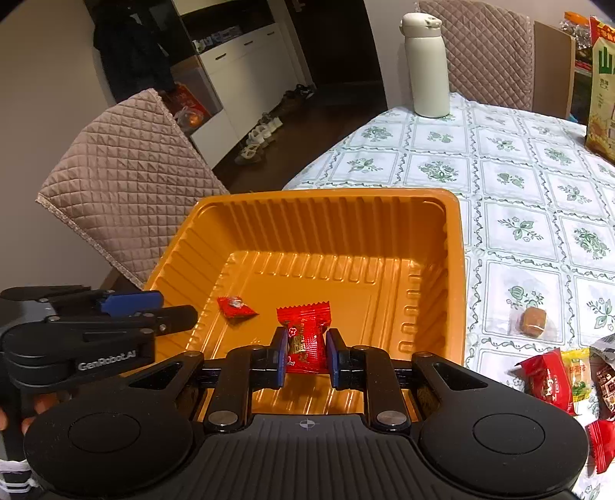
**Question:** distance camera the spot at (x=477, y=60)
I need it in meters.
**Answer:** 0.691

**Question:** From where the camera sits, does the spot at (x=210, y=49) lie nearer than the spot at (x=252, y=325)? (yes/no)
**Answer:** no

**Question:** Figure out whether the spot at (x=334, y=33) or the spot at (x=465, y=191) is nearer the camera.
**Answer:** spot at (x=465, y=191)

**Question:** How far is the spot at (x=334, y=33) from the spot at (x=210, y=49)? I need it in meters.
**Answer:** 1.254

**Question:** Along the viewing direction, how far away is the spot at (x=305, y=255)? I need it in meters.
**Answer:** 0.302

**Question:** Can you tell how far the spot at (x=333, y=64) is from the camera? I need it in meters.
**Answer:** 2.436

